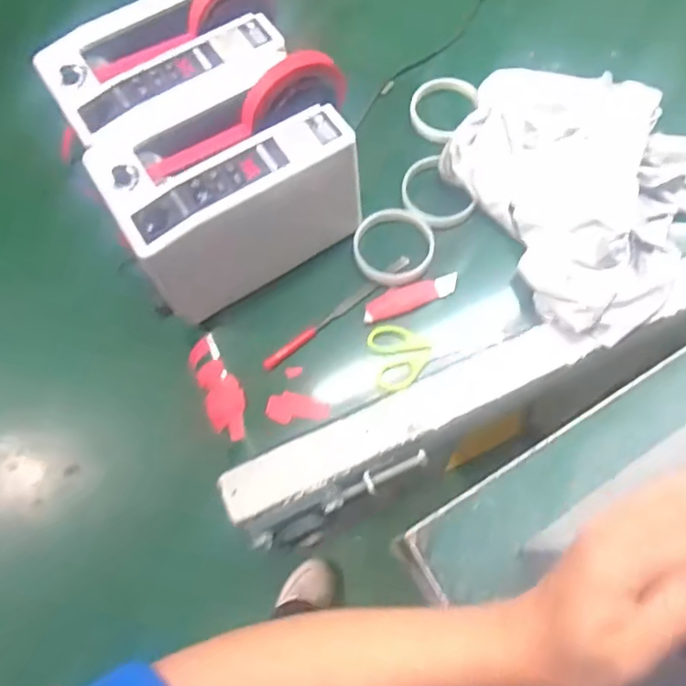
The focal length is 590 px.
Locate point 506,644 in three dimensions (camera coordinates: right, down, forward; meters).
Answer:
(0.073, 0.132, 0.271)

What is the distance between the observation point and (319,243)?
60.5 cm

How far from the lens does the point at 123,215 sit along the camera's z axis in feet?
1.62

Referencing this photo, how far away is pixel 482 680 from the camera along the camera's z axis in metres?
0.27

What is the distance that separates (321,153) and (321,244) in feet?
0.41

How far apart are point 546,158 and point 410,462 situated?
0.35m

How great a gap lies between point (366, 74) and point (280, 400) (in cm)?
53.0

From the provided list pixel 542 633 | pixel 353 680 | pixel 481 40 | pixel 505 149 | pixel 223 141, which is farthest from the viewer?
pixel 481 40

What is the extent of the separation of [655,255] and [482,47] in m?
0.34

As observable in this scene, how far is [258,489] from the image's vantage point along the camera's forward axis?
547mm

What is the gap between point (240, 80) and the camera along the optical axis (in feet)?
1.76

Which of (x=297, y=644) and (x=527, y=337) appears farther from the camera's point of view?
(x=527, y=337)

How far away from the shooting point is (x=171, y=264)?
50.3cm

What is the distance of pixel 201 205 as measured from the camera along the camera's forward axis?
485mm

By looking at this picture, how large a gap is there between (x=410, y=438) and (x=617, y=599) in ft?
1.03

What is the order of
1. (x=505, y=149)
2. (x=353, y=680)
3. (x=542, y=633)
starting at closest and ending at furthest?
(x=542, y=633) → (x=353, y=680) → (x=505, y=149)

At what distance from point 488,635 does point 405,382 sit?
0.31m

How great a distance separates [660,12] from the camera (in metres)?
0.70

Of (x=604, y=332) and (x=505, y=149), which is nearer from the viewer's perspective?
(x=604, y=332)

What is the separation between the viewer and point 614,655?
0.771ft

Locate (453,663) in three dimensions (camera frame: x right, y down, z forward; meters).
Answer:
(0.050, 0.143, 0.277)

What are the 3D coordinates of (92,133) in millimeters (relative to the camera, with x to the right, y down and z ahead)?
(-223, -189, 520)

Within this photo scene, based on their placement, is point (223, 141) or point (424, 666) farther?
point (223, 141)
